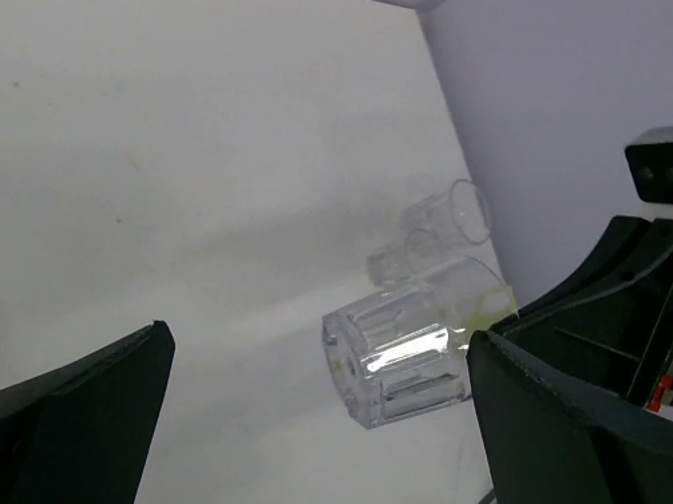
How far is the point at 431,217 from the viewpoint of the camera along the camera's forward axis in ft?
2.100

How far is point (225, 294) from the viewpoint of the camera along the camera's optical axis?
48.9 centimetres

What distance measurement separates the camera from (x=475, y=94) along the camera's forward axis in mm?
844

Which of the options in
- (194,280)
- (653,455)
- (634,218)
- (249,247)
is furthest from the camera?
(249,247)

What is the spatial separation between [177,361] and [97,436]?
1.157 feet

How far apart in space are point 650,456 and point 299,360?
0.476m

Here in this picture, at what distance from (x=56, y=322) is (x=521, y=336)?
328 millimetres

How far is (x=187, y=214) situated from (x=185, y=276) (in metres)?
0.059

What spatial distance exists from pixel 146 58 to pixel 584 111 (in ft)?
1.897

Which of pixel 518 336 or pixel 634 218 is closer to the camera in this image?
pixel 518 336

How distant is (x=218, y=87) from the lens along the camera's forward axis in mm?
545

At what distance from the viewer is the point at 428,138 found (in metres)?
0.775

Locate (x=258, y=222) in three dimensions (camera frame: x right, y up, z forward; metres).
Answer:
(-0.079, 0.029, 0.535)

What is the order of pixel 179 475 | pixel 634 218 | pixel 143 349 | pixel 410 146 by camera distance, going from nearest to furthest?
pixel 143 349 → pixel 634 218 → pixel 179 475 → pixel 410 146

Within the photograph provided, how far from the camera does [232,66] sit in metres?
0.563

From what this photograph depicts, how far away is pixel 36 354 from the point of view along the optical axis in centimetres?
37.4

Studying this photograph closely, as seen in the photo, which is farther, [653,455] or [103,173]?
[103,173]

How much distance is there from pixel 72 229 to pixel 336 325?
0.250 m

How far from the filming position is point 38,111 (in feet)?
1.378

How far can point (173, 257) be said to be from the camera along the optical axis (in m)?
0.465

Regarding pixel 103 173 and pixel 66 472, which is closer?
pixel 66 472

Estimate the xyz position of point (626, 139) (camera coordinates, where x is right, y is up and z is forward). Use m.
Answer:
(0.392, 0.152, 0.707)

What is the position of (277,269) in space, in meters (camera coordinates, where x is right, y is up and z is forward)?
(-0.060, -0.018, 0.536)
